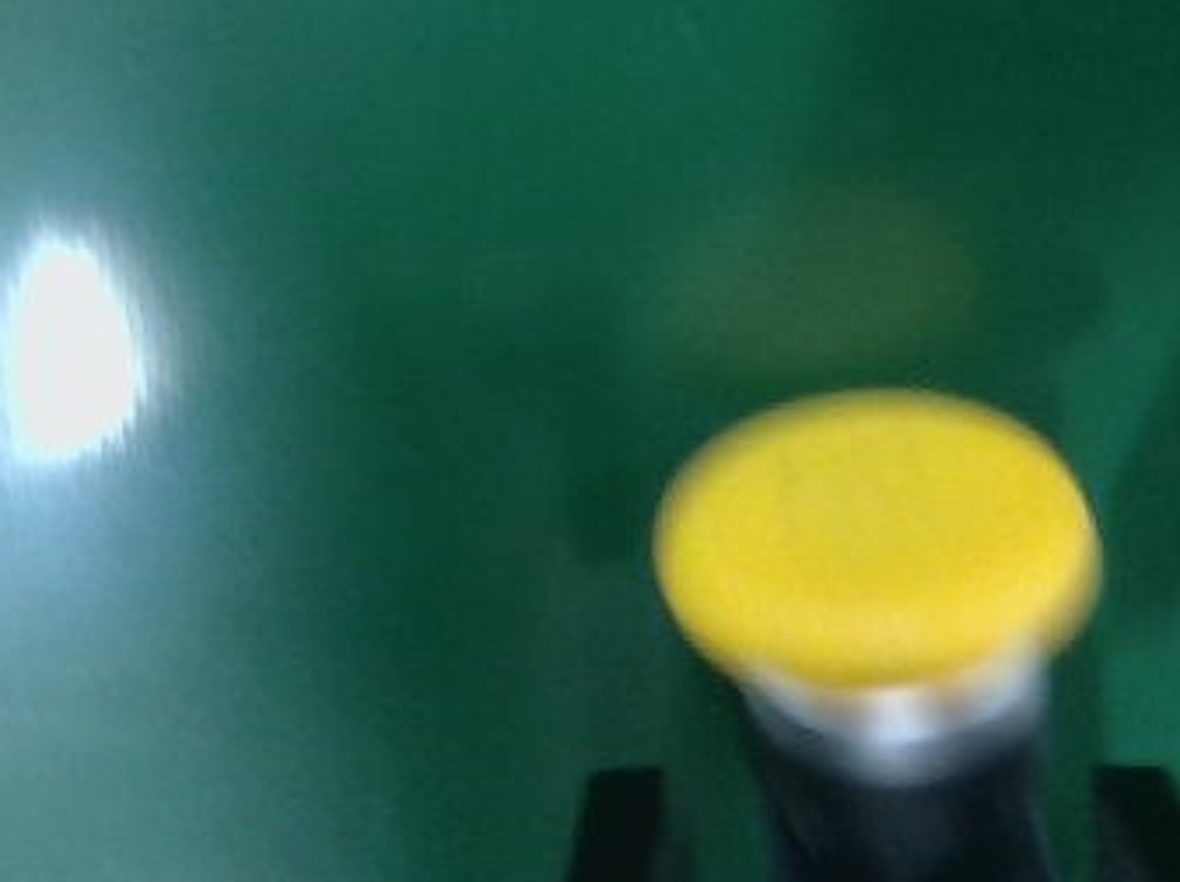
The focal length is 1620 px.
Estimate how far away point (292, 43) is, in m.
0.139
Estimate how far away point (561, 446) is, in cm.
15.8
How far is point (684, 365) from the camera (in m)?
0.156
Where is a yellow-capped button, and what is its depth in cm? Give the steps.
Position in the image: (866, 540)
Edge pixels: (656, 542), (1097, 542)
Apparent span = 1097 − 656 = 441 px
Real span ≈ 3.9 cm
Depth = focal length × real span / apparent span = 1620 × 3.9 / 441 = 14.3 cm
